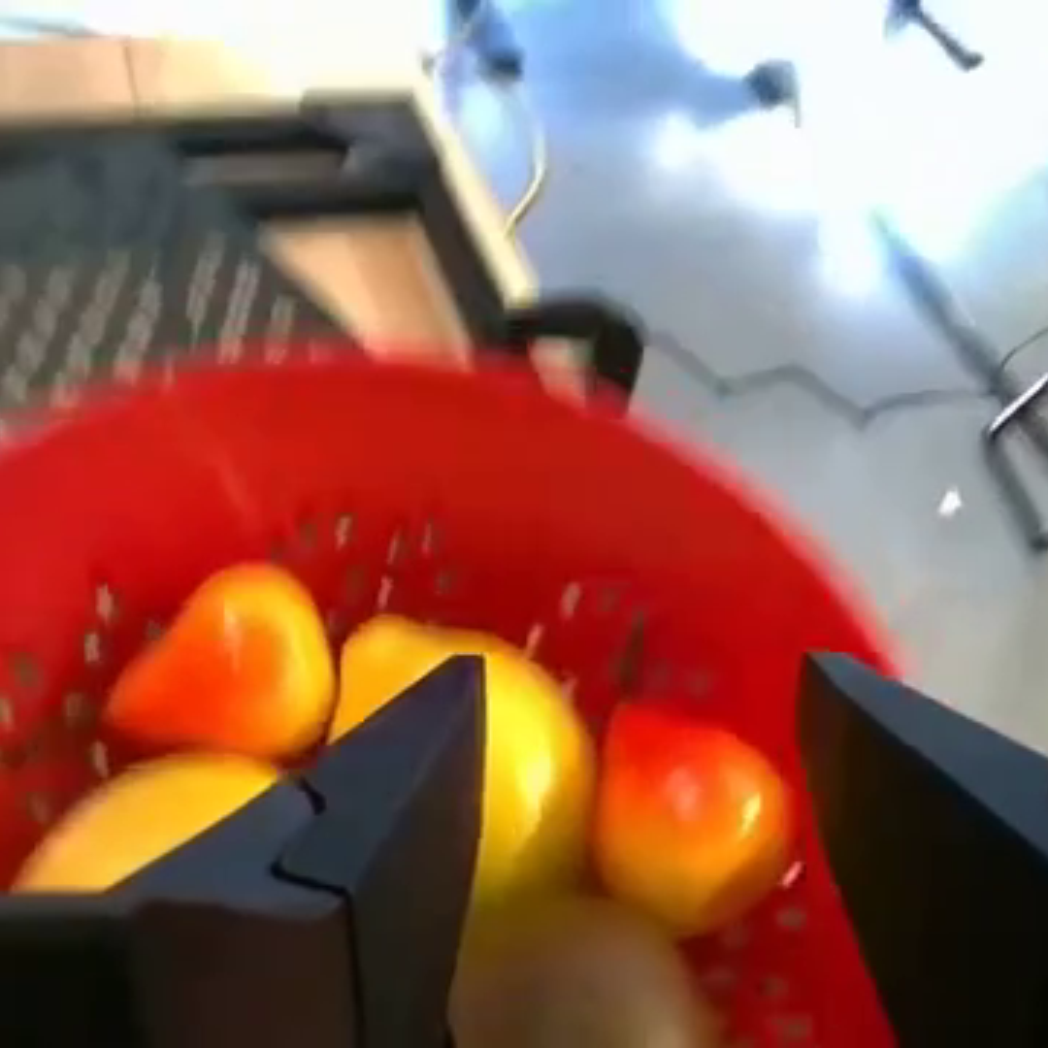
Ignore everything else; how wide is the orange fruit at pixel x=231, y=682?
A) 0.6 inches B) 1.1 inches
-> B
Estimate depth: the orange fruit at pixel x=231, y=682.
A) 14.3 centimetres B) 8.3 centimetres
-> A
